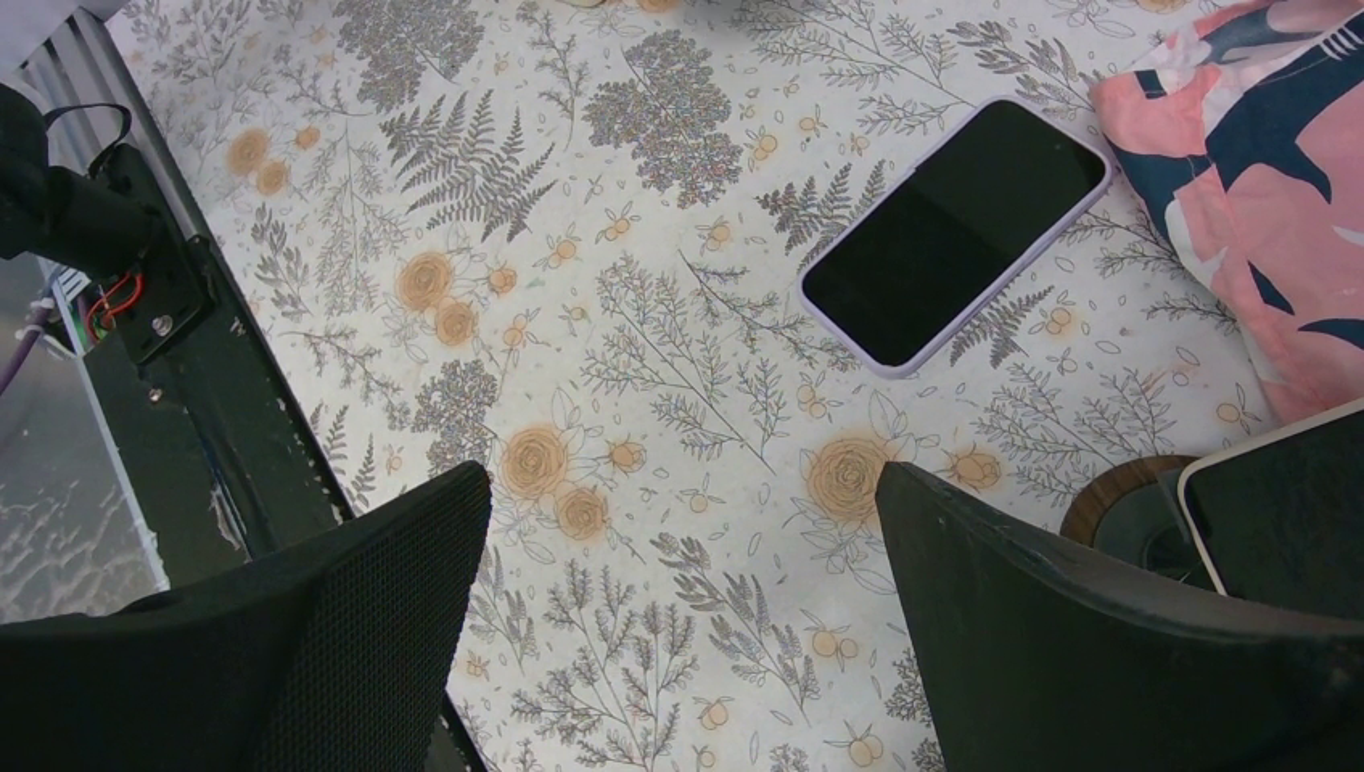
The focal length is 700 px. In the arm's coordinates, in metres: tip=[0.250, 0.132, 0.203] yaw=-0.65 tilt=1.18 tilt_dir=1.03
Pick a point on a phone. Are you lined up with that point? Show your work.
Phone: at (1001, 185)
Going straight down, the gripper lands at: (805, 547)
Offset right in the picture ~ 0.107 m
Offset up in the picture ~ 0.170 m
Picture right, in the arm's axes = (cos(yaw), sin(yaw)) = (cos(-0.65), sin(-0.65)) = (0.796, -0.605)
Picture up, in the arm's axes = (-sin(yaw), cos(yaw)) = (0.605, 0.796)
Move = offset right * picture right + offset up * picture up = 0.107 * (0.796, -0.605) + 0.170 * (0.605, 0.796) = (0.188, 0.071) m
Goal = tip + move = (0.250, 0.132) + (0.188, 0.071) = (0.438, 0.203) m
Distance to move = sqrt(0.188**2 + 0.071**2) = 0.201 m
Lined up (within 0.02 m)? 0.201 >= 0.02, so no
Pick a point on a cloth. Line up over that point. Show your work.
Cloth: at (1234, 111)
Going straight down, the gripper lands at: (805, 547)
Offset right in the picture ~ 0.199 m
Offset up in the picture ~ 0.175 m
Picture right, in the arm's axes = (cos(yaw), sin(yaw)) = (cos(-0.65), sin(-0.65)) = (0.796, -0.605)
Picture up, in the arm's axes = (-sin(yaw), cos(yaw)) = (0.605, 0.796)
Move = offset right * picture right + offset up * picture up = 0.199 * (0.796, -0.605) + 0.175 * (0.605, 0.796) = (0.264, 0.019) m
Goal = tip + move = (0.250, 0.132) + (0.264, 0.019) = (0.514, 0.151) m
Distance to move = sqrt(0.264**2 + 0.019**2) = 0.265 m
Lined up to begin with (within 0.02 m)? 0.265 >= 0.02, so no
